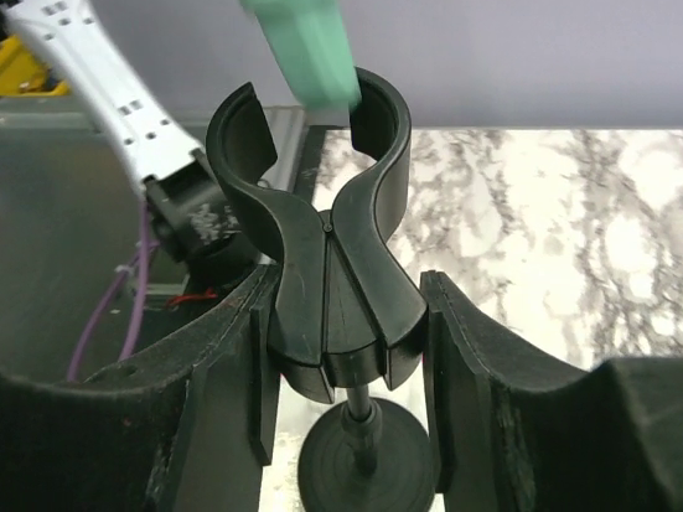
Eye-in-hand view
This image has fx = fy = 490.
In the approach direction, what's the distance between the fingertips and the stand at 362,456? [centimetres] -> 1.5
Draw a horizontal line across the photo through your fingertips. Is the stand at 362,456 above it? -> no
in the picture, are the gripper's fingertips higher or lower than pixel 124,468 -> higher
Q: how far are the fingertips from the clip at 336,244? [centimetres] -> 2.7
